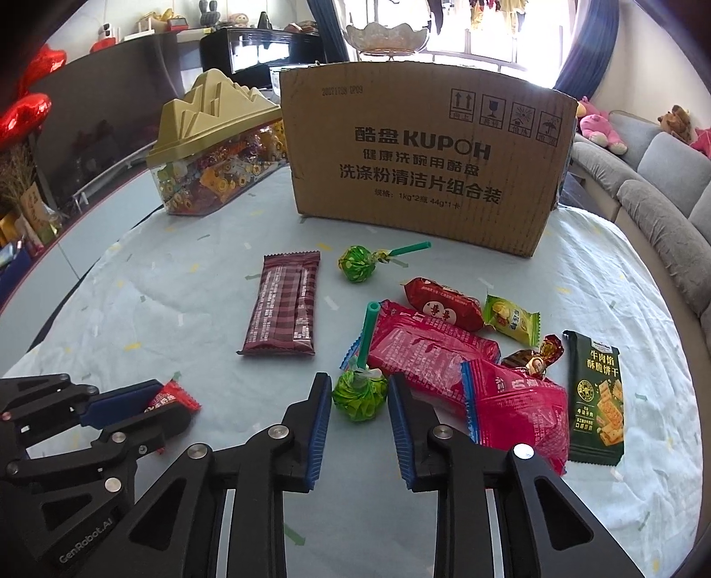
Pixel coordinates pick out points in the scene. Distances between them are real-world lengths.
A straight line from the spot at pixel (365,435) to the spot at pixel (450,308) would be 83 mm long.
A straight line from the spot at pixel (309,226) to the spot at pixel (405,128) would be 128 mm long.
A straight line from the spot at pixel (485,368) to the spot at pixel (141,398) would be 176 mm long.
